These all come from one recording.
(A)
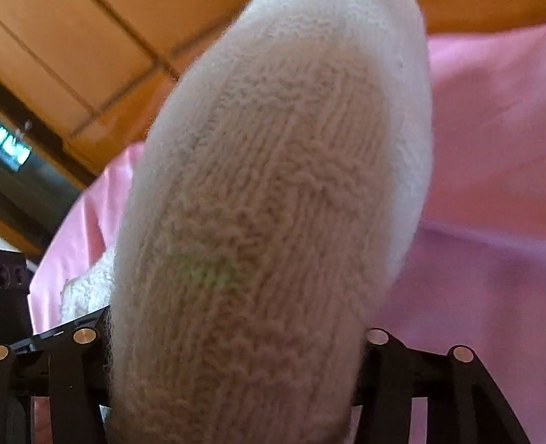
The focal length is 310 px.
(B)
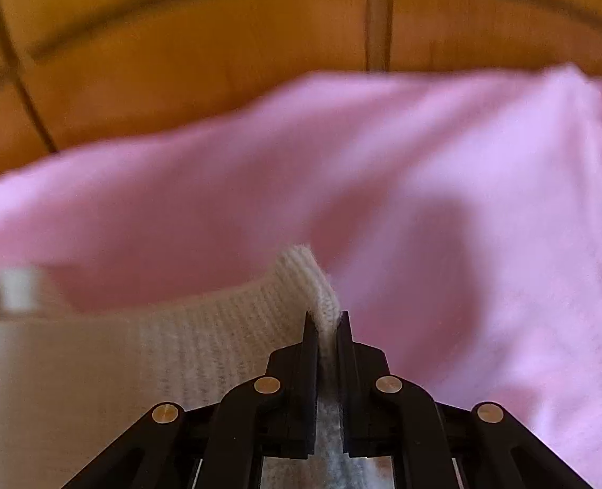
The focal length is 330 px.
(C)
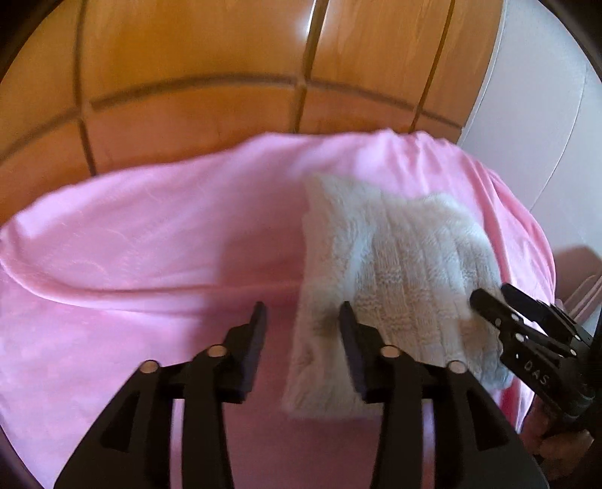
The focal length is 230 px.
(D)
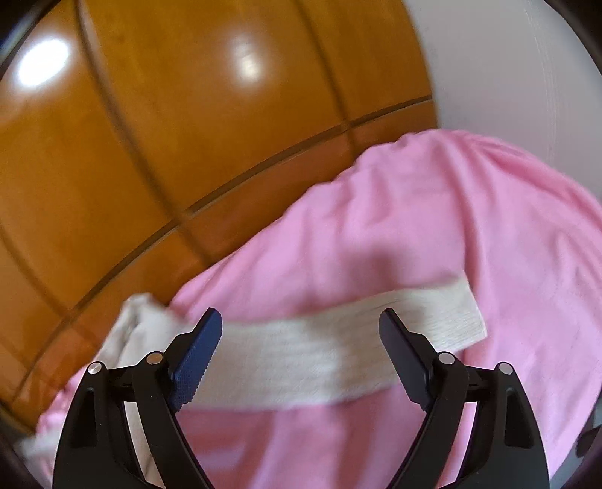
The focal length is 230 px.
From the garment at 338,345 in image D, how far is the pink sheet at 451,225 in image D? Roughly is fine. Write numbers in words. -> Twenty-five centimetres
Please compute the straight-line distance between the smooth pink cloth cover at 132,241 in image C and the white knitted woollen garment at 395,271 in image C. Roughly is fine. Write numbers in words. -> Twenty-six centimetres
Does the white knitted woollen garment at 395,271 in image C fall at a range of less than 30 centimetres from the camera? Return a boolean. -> True
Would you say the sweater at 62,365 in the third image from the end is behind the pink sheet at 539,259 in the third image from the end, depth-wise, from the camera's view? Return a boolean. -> False
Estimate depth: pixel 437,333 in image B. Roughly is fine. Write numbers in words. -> Fifteen centimetres
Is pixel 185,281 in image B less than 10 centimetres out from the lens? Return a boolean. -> False
